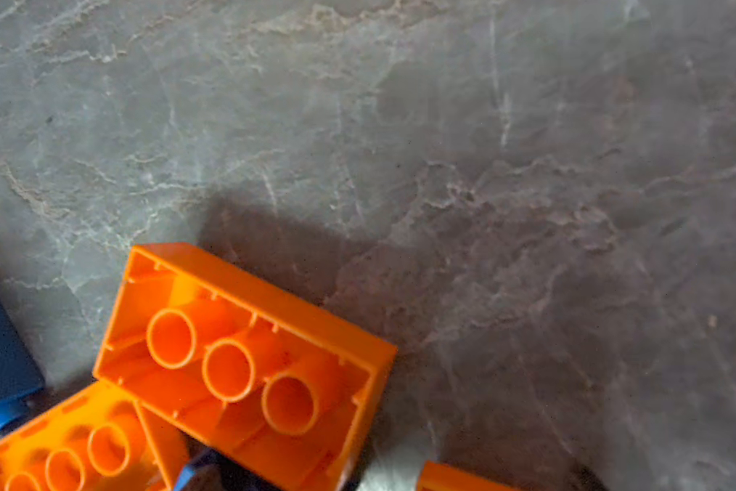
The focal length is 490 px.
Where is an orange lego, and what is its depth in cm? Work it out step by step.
Position in the image: (252, 369)
Opposite edges: (114, 306), (366, 434)
Size in the image = √((366 − 114)² + (434 − 306)²) = 283 px
Actual size ≈ 6.5 cm
Distance = focal length × actual size / size in the image = 490 × 6.5 / 283 = 11.3 cm
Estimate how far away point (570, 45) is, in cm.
11.2
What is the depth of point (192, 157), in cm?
13.6
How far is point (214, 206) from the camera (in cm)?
13.5
